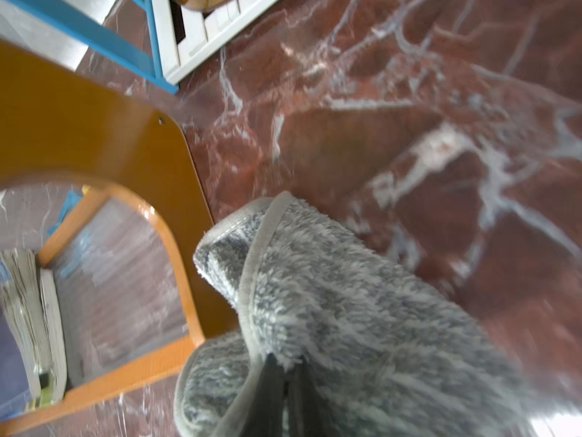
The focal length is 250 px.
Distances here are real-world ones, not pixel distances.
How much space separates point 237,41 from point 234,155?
84 mm

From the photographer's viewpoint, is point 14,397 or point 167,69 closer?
point 167,69

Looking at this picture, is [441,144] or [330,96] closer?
[441,144]

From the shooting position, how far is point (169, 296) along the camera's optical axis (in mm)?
224

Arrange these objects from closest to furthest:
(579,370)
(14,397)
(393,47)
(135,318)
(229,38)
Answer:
(579,370), (393,47), (229,38), (135,318), (14,397)

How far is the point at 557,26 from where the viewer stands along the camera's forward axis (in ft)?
0.367

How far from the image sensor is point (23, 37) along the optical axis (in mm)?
311

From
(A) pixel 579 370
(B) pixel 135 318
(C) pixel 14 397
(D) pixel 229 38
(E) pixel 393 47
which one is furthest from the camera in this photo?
(C) pixel 14 397

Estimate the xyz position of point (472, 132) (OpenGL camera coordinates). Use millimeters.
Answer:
(89, 39, -124)

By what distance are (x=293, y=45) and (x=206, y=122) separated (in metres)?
0.090

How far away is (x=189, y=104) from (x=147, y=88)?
0.228 feet

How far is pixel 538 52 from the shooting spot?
115mm

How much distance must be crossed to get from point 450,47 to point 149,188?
189 millimetres

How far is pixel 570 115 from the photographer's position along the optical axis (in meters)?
0.109

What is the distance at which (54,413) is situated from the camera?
10.88 inches

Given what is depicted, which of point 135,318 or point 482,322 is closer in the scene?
point 482,322

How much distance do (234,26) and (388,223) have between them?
170 mm

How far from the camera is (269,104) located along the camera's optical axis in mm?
181

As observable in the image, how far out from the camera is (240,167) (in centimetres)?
19.2

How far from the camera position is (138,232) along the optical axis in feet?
0.815

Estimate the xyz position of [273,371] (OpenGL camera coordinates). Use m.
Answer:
(-0.006, -0.046, -0.079)

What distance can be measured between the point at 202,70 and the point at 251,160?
96 millimetres

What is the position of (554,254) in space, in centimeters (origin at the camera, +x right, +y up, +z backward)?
(11.3, -1.5, -11.0)
